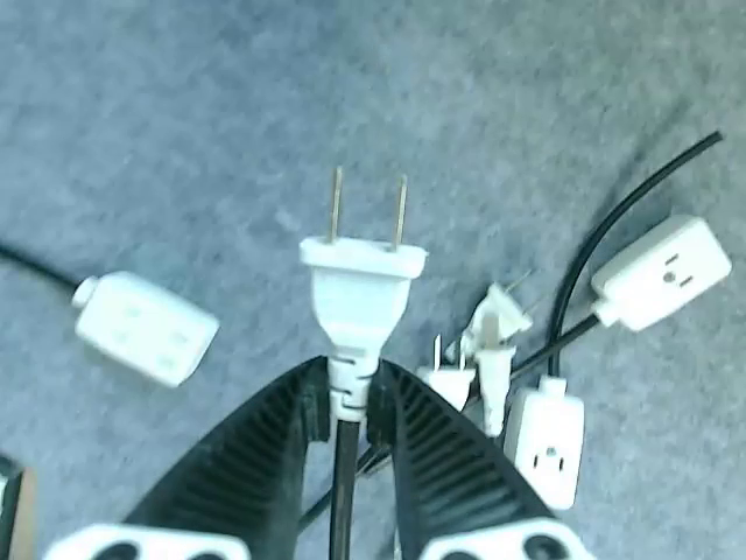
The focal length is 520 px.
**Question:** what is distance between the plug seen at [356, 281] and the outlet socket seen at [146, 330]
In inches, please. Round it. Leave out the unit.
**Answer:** 6

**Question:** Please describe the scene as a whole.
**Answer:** A gripper with two black ribbed fingers holds a white electrical plug with two metal prongs above a mottled grey-blue surface. Other white plugs and white outlet blocks on black cords lie on the surface, mostly towards the right. A single white block with a black cord lies on the left.

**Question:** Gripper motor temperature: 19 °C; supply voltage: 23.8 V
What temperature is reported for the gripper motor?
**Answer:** 19 °C

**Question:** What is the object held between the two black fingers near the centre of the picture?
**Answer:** A white two-prong plug

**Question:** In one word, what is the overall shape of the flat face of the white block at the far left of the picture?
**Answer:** Rectangular

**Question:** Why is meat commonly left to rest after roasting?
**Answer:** Resting helps the meat retain its juices when it is carved.

